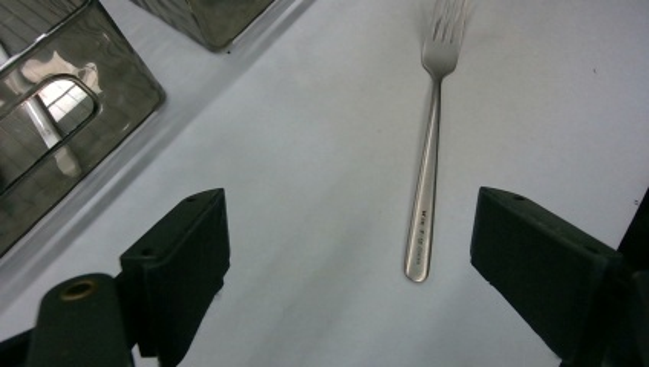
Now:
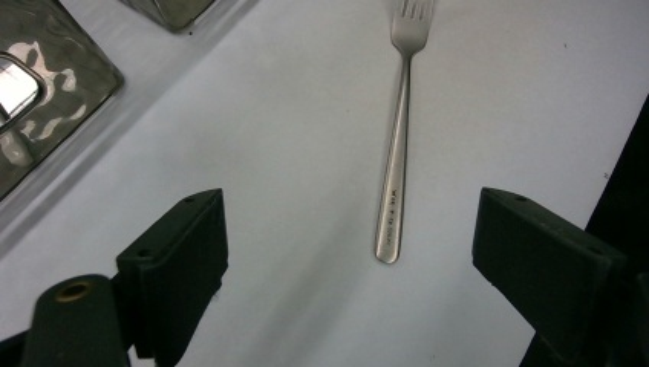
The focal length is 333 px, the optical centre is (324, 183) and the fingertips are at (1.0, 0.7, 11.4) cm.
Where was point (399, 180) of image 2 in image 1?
[428, 201]
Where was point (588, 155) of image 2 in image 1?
[618, 180]
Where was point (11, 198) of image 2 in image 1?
[60, 206]
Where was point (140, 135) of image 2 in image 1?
[179, 149]
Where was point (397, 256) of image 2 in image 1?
[426, 275]
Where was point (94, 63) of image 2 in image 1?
[141, 82]
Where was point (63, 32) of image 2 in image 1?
[118, 55]
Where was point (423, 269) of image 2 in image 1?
[451, 289]
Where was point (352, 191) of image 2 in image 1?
[382, 210]
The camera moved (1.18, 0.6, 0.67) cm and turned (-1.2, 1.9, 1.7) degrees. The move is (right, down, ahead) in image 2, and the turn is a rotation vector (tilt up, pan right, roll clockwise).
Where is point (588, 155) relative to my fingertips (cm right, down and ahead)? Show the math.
In image 1: (618, 180)
Lens distortion: small
Without the rotation = (618, 180) rotated by (1.2, -1.9, -1.7) degrees = (599, 165)
Parallax in x = 599 - 588 = 11 px
Pixels from centre = 599 - 324 = 275 px
Depth = (focal length × move right - pixels from centre × move ahead) / parallax = (333 × 1.18 - 275 × 0.67) / 11 = (392.94 - 184.25) / 11 = 208.69 / 11 = 19.0 cm
Right of the camera ≈ 15.2 cm
Down from the camera ≈ -1.7 cm
From the fingertips = (right, down, depth) - fingertips = (15.2, -1.7, 19.0) - (1.0, 0.7, 11.4) = (14.2, -2.4, 7.6) cm
Would the fingertips close on that exact spot? no
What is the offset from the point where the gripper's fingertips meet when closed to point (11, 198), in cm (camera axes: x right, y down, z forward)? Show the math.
In image 1: (60, 206)
Lens distortion: small
Without the rotation = (60, 206) rotated by (1.2, -1.9, -1.7) degrees = (43, 208)
Parallax in x = 43 - 11 = 32 px
Pixels from centre = 43 - 324 = -281 px
Depth = (focal length × move right - pixels from centre × move ahead) / parallax = (333 × 1.18 - (-281) × 0.67) / 32 = (392.94 - (-188.27)) / 32 = 581.21 / 32 = 18.2 cm
Right of the camera ≈ -17.3 cm
Down from the camera ≈ 0.8 cm
From the fingertips = (right, down, depth) - fingertips = (-17.3, 0.8, 18.2) - (1.0, 0.7, 11.4) = (-18.3, 0.1, 6.8) cm
Would the fingertips close on that exact spot? no
